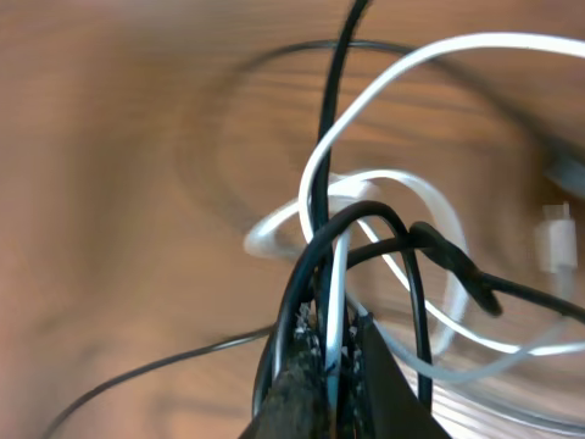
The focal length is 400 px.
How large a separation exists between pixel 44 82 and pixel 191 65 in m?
0.277

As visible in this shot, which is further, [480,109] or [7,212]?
[7,212]

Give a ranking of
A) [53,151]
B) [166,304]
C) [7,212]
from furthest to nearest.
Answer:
[7,212] → [53,151] → [166,304]

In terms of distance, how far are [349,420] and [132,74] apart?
15.65 inches

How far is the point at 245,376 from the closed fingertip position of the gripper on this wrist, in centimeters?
17.2

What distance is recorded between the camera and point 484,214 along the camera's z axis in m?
0.180

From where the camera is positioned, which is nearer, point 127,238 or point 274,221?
point 274,221

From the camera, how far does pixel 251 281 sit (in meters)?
0.259

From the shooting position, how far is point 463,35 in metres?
0.197

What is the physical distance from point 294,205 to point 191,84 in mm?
152

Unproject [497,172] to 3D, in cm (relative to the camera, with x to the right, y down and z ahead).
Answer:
(9.7, -2.2, 17.9)

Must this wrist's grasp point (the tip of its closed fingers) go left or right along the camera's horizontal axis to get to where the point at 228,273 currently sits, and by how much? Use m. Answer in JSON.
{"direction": "left", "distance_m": 0.050}

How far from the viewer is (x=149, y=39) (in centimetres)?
37.6

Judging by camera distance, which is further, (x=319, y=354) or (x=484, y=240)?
(x=484, y=240)

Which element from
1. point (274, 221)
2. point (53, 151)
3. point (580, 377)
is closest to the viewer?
point (580, 377)

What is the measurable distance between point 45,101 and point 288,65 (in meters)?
0.365

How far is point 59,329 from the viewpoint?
1.288 ft

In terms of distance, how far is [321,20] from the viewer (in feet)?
0.842

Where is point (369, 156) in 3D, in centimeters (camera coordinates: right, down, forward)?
(4.4, -3.5, 22.1)

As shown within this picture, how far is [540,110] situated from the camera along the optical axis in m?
0.171

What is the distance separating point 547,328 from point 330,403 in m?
0.139

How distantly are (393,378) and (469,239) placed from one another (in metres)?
0.140

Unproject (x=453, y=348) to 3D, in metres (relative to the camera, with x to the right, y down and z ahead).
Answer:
(0.076, 0.060, 0.179)

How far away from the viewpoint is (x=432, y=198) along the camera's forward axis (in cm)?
19.6

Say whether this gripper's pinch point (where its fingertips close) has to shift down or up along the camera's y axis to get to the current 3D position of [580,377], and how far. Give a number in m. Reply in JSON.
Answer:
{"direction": "down", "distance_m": 0.029}

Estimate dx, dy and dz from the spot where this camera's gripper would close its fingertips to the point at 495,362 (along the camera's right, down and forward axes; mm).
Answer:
(83, 29, 74)

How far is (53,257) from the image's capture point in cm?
42.1
